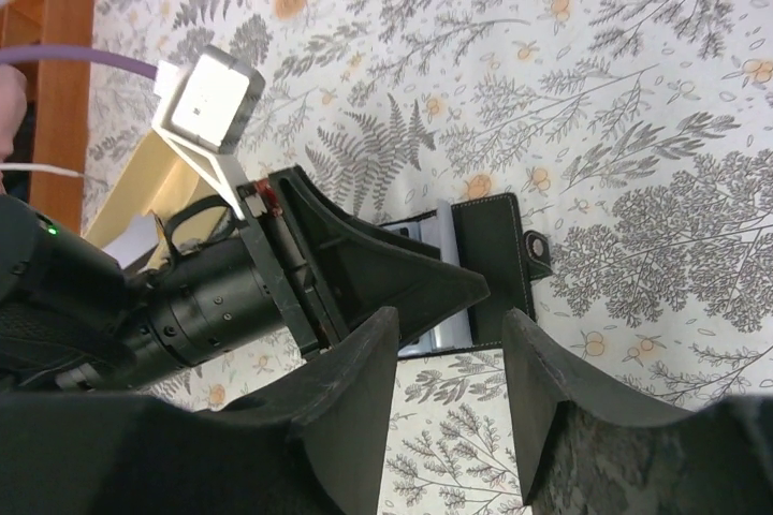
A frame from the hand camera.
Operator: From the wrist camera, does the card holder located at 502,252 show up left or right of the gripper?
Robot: right
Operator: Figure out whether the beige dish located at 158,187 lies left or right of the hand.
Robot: left
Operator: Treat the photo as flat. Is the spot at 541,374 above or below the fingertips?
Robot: below
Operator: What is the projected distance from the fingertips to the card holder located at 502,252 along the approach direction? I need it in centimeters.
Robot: 12.4 cm
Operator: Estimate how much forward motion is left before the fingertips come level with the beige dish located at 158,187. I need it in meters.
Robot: 0.271 m
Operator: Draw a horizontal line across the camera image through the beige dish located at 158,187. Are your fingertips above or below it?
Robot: below
